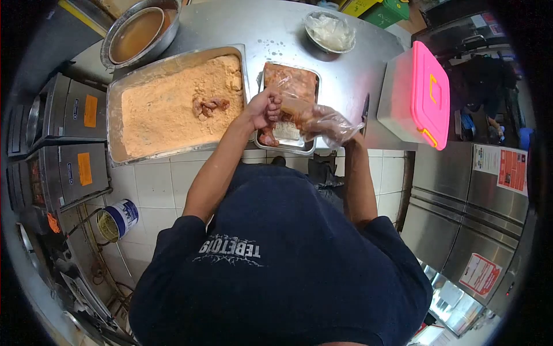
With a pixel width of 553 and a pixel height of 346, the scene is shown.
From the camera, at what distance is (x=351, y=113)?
2.057ft

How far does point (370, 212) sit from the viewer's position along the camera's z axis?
0.364 metres

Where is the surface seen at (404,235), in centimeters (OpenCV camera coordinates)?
(157.6, 71.5, 154.8)

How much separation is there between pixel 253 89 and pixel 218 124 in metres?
0.167

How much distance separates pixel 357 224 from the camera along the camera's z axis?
0.317 metres

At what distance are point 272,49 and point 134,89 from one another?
551mm

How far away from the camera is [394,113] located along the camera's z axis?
55.6 cm

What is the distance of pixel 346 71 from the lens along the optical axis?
60.6cm

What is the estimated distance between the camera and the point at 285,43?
550 mm

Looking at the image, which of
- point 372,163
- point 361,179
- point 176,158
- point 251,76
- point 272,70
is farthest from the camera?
point 372,163

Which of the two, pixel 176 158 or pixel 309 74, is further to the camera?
pixel 176 158

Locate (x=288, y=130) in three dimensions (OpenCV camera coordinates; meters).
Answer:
(0.063, -0.152, 0.607)

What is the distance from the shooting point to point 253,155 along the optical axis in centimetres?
135.9

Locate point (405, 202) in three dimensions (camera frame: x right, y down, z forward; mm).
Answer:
(1538, 320, 1571)

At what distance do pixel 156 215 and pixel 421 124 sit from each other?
1.808 metres

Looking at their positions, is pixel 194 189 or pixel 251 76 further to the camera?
pixel 251 76

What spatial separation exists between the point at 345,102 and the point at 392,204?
162.7 cm

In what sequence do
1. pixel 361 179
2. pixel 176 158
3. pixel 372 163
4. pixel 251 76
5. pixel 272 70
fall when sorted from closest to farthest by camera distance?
pixel 361 179
pixel 272 70
pixel 251 76
pixel 176 158
pixel 372 163

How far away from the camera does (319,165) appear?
46.23 inches

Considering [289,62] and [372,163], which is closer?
[289,62]

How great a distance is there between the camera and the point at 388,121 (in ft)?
1.951

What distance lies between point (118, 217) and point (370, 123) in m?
1.723

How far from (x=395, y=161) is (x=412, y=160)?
22.1 cm
